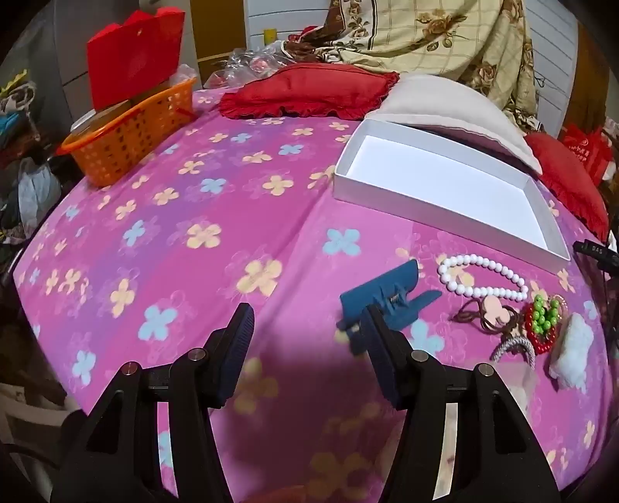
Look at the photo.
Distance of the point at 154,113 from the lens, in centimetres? 33.0 centimetres
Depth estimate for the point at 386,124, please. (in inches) 13.9 inches
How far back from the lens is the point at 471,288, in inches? 7.0 inches
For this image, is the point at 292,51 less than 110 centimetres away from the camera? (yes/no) yes
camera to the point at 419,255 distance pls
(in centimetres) 21.4 centimetres
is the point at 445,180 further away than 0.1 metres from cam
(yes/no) yes
